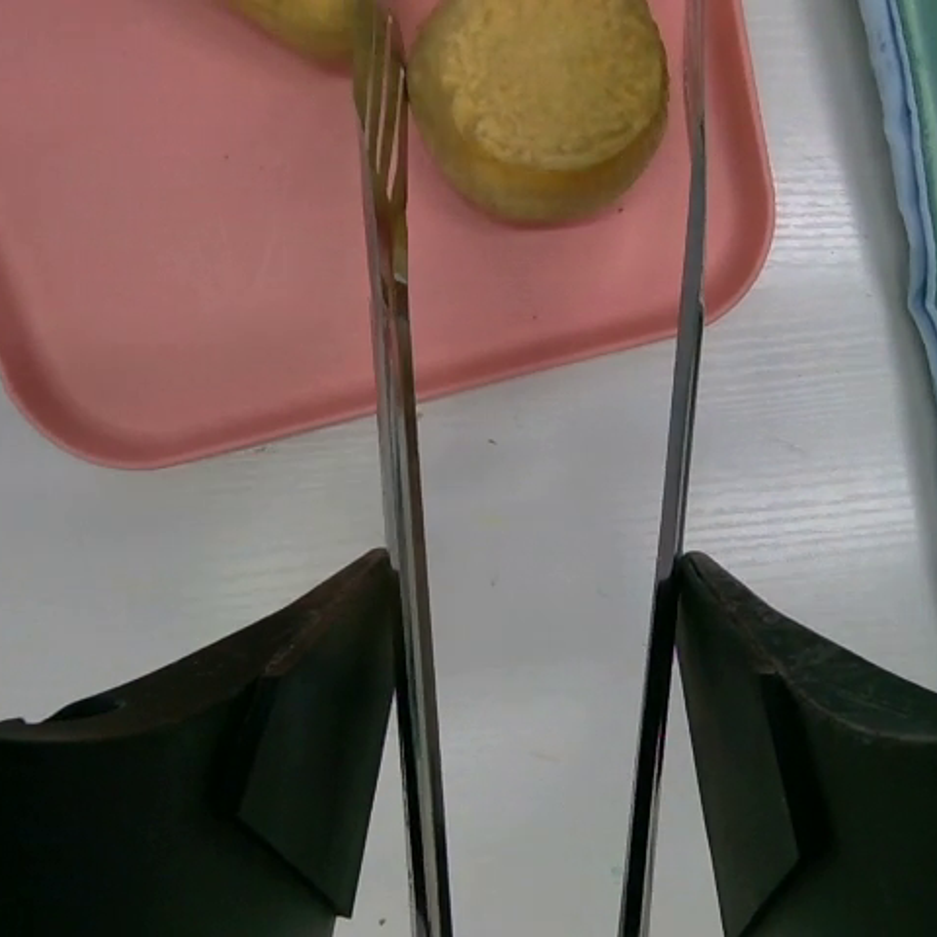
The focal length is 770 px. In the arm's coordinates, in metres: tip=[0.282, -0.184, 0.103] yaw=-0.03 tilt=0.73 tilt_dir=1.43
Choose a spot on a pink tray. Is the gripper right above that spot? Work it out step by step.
Pink tray: at (174, 254)
Spot straight below the gripper: (521, 484)
Gap right in the image ~ -0.097 m
Gap up in the image ~ 0.068 m
Image right, in the arm's axes = (cos(yaw), sin(yaw)) = (cos(-0.03), sin(-0.03)) = (1.000, -0.030)
Image up, in the arm's axes = (-sin(yaw), cos(yaw)) = (0.030, 1.000)
Move = gap right * image right + gap up * image up = -0.097 * (1.000, -0.030) + 0.068 * (0.030, 1.000) = (-0.095, 0.071) m
Goal = tip + move = (0.282, -0.184) + (-0.095, 0.071) = (0.187, -0.113) m
Distance to move = sqrt((-0.095)**2 + 0.071**2) = 0.119 m
Lined up (within 0.02 m)? 0.119 >= 0.02, so no
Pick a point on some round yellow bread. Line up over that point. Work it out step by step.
Round yellow bread: at (535, 100)
Spot straight below the gripper: (521, 484)
Gap right in the image ~ 0.003 m
Gap up in the image ~ 0.099 m
Image right, in the arm's axes = (cos(yaw), sin(yaw)) = (cos(-0.03), sin(-0.03)) = (1.000, -0.030)
Image up, in the arm's axes = (-sin(yaw), cos(yaw)) = (0.030, 1.000)
Move = gap right * image right + gap up * image up = 0.003 * (1.000, -0.030) + 0.099 * (0.030, 1.000) = (0.006, 0.099) m
Goal = tip + move = (0.282, -0.184) + (0.006, 0.099) = (0.288, -0.085) m
Distance to move = sqrt(0.006**2 + 0.099**2) = 0.099 m
Lined up before moving (within 0.02 m)? 0.099 >= 0.02, so no
